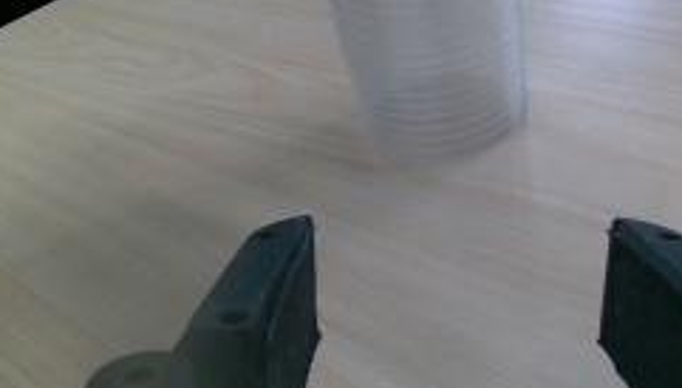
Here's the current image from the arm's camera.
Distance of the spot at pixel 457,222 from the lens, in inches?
8.3 in
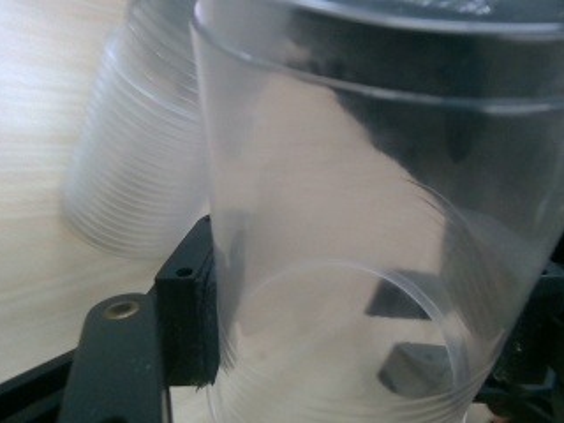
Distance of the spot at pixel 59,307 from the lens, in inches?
6.7 in
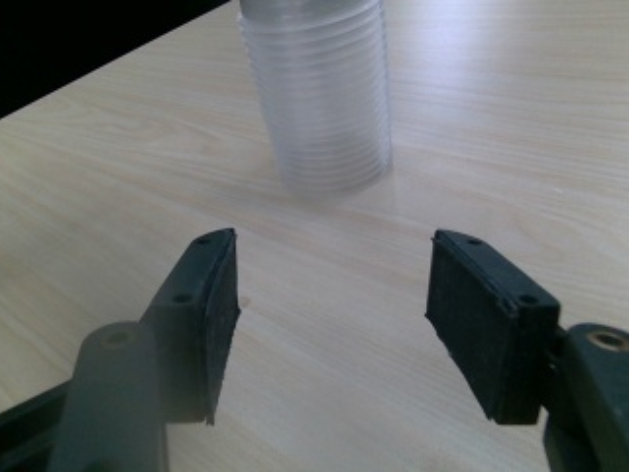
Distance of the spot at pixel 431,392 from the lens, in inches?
5.9 in
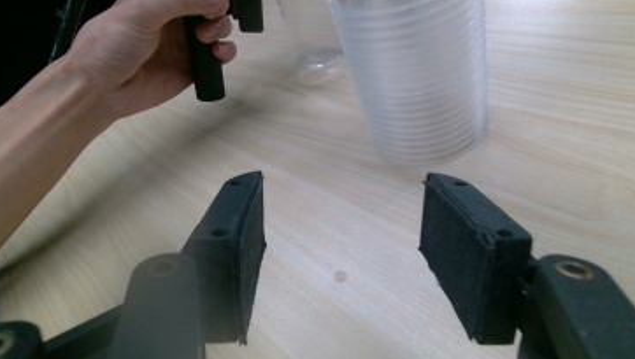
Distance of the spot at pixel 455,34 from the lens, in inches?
6.7 in
